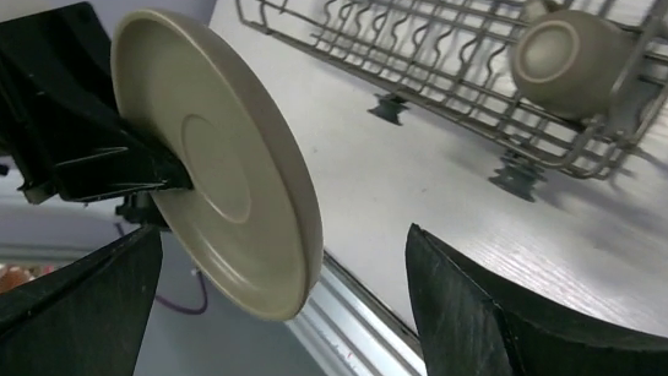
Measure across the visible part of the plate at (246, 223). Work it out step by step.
Physical span ≈ 12.5 cm
Opposite edges: (144, 9), (296, 313)
Apparent span = √((296 − 144)² + (313 − 9)²) = 340 px
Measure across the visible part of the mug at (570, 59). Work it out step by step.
Physical span ≈ 6.2 cm
Opposite edges: (551, 112), (588, 14)
Apparent span = √((588 − 551)² + (112 − 14)²) = 105 px
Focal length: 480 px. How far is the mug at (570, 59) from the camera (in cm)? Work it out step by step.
Depth = focal length × physical span / apparent span = 480 × 6.2 / 105 = 28.3 cm
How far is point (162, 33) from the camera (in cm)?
18.0
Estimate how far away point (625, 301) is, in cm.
29.9
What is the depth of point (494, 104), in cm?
38.8
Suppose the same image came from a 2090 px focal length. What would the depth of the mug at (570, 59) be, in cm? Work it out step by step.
Depth = focal length × physical span / apparent span = 2090 × 6.2 / 105 = 123.4 cm
